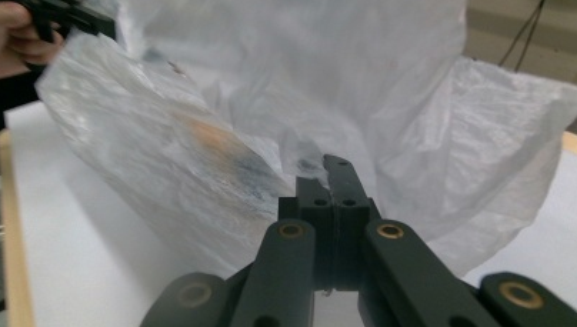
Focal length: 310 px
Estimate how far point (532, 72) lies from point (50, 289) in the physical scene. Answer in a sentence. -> The distance separating point (50, 289) and point (532, 72) is roughly 163.2 centimeters.
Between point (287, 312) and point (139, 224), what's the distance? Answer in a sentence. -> Measured in 3D, the distance from point (287, 312) to point (139, 224) is 30.1 centimeters.
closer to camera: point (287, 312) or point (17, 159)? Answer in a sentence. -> Weighing point (287, 312) against point (17, 159) for camera distance, the nearer is point (287, 312).
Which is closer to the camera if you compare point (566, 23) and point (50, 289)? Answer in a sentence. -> Between point (566, 23) and point (50, 289), the one closer to the camera is point (50, 289).
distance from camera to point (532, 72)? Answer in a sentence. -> Along the camera's viewing axis, point (532, 72) is 125.1 centimeters out.
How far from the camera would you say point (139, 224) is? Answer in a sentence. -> The camera is separated from point (139, 224) by 30.9 centimeters.
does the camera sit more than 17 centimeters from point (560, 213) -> yes
